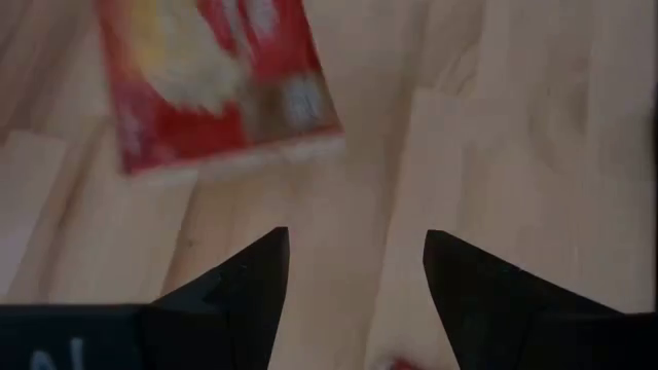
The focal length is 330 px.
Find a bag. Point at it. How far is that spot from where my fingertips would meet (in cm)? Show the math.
Where the fingertips would meet: pixel (362, 246), depth ≈ 11.0 cm
Bag: pixel (217, 76), depth ≈ 23.0 cm
Forward = object depth - fingertip depth = 23.0 - 11.0 = 12.0 cm
Right of the fingertips ≈ -8.9 cm
Down from the fingertips ≈ -9.6 cm
Total distance = sqrt(forward^2 + right^2 + down^2) = sqrt(12.0^2 + (-8.9)^2 + (-9.6)^2) = 17.8 cm
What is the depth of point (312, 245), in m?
0.23
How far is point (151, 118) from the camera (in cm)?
22.2
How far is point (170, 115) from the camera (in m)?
0.22
